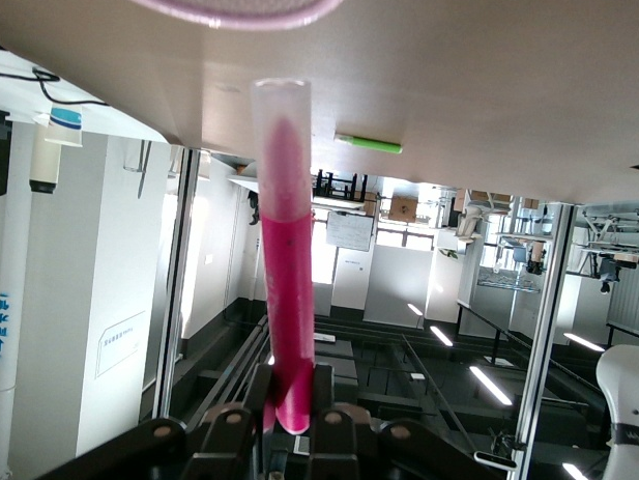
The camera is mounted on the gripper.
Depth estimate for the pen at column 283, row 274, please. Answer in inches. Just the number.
5.1
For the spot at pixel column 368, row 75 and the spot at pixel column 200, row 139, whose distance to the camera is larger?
spot at pixel column 200, row 139
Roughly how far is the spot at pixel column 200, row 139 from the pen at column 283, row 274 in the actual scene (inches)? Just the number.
39.5
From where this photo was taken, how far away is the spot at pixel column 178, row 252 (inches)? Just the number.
48.3
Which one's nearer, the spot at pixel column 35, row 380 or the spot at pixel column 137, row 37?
spot at pixel column 137, row 37
